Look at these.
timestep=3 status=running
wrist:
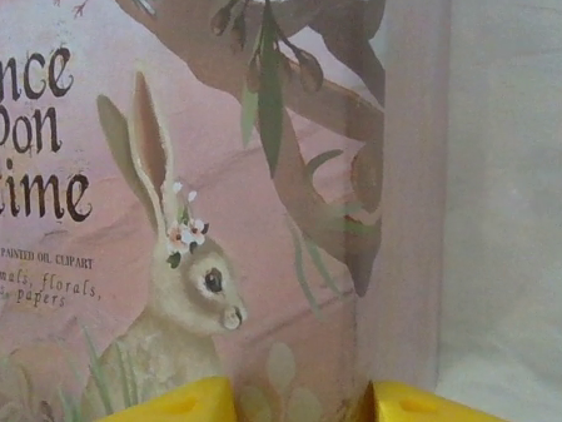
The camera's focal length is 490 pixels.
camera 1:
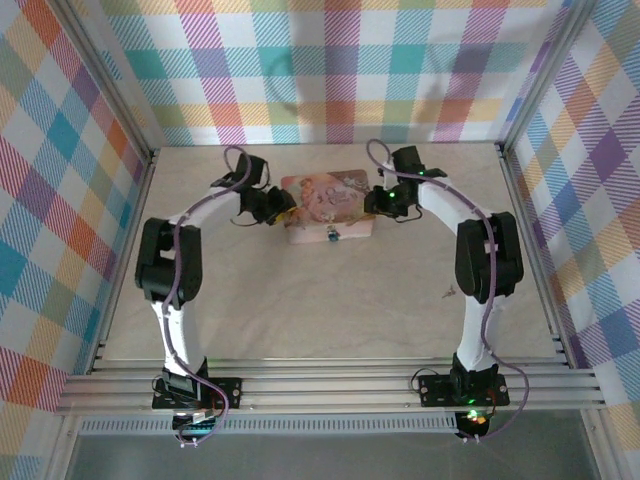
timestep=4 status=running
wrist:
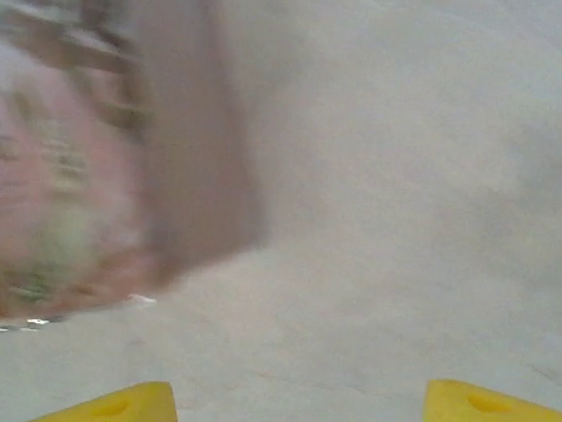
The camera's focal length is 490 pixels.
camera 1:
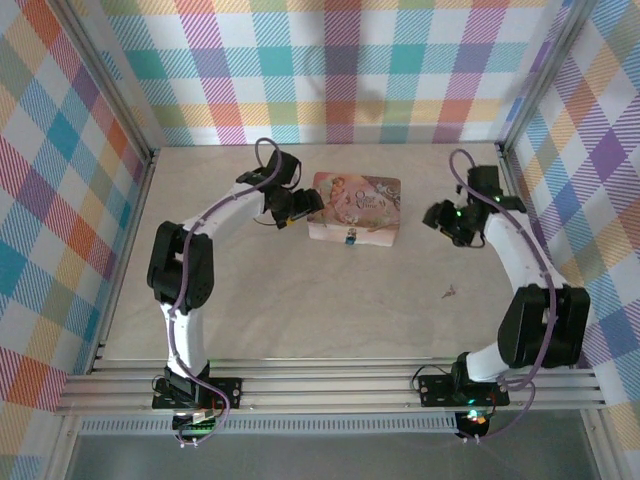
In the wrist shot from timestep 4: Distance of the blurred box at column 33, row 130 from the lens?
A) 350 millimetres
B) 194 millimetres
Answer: B) 194 millimetres
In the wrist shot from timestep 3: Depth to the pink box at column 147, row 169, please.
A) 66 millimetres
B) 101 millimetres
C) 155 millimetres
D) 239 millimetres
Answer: B) 101 millimetres
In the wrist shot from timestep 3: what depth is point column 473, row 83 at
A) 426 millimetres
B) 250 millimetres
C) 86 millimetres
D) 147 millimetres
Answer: D) 147 millimetres
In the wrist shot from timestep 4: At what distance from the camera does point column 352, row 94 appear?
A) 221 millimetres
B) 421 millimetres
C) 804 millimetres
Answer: A) 221 millimetres
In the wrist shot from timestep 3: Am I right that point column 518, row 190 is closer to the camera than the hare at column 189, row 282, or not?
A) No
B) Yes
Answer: A) No
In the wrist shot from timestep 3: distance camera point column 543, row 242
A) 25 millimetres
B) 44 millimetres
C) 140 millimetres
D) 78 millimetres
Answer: C) 140 millimetres
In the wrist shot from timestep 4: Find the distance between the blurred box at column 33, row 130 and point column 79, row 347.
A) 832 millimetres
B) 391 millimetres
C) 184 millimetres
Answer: C) 184 millimetres
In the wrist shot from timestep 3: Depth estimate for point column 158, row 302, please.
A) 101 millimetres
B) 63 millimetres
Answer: A) 101 millimetres
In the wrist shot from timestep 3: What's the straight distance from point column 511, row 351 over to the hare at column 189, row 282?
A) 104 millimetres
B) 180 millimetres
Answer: A) 104 millimetres
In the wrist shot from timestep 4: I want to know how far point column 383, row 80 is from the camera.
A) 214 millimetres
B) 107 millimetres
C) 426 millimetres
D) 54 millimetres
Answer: A) 214 millimetres
